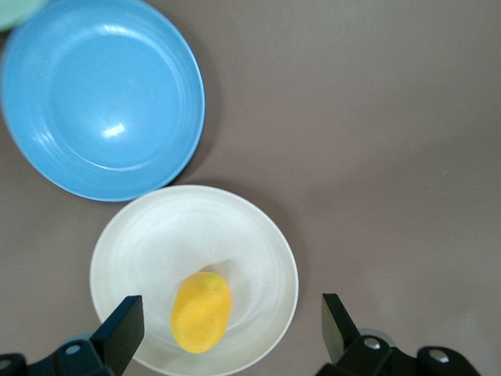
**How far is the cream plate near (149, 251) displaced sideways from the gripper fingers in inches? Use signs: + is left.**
4

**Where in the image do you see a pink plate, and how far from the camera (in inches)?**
Can't see any pink plate

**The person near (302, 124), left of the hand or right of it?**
Not in frame

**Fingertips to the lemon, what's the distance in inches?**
5

